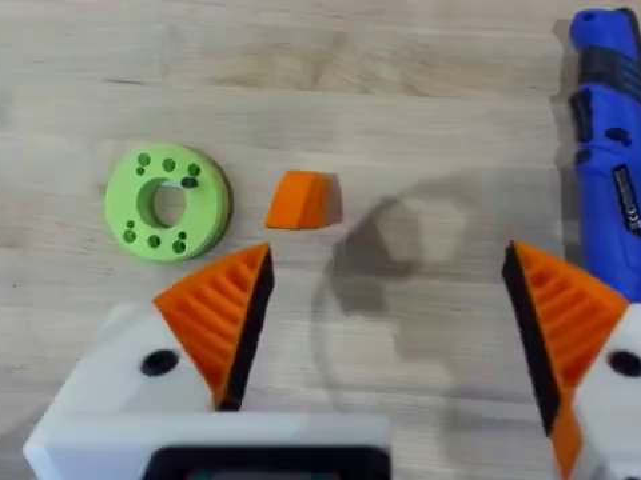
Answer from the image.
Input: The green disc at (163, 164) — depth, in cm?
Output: 35.9 cm
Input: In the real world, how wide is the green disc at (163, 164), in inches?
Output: 3.6 in
